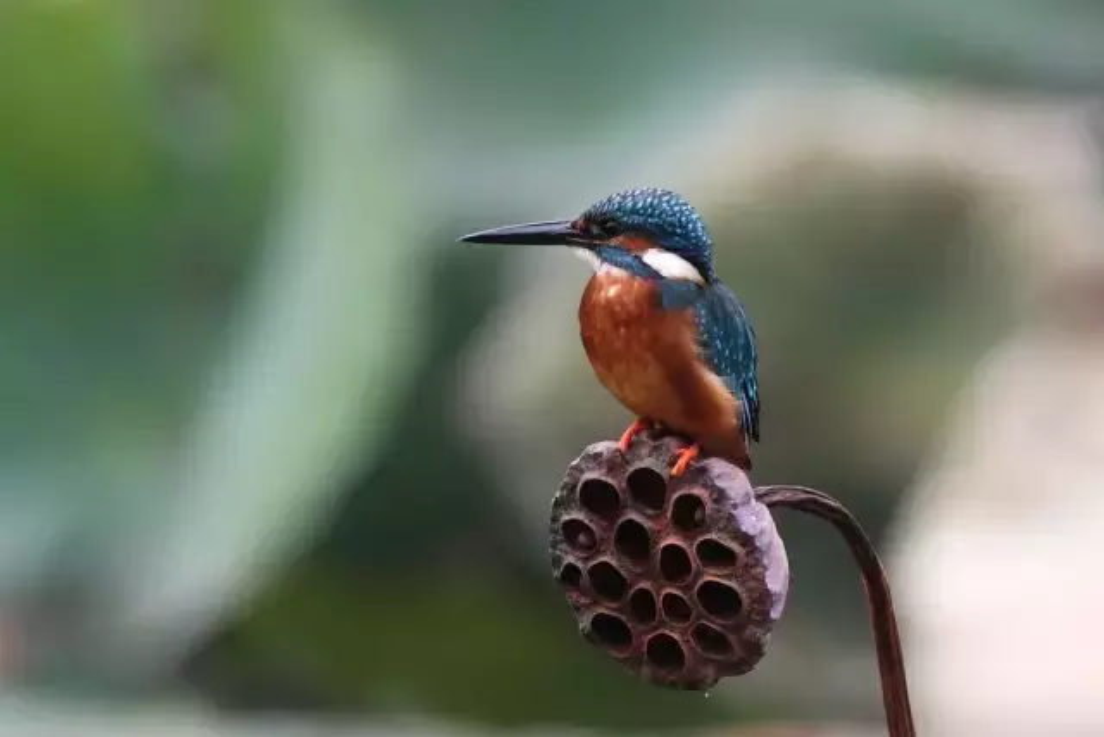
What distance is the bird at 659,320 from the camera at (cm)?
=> Around 47.3 cm.
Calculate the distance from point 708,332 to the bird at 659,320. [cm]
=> Around 1.5 cm.
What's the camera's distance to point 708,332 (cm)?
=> Around 47.6 cm.
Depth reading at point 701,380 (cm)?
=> Around 47.2 cm.
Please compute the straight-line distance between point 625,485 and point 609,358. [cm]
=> Around 3.8 cm.
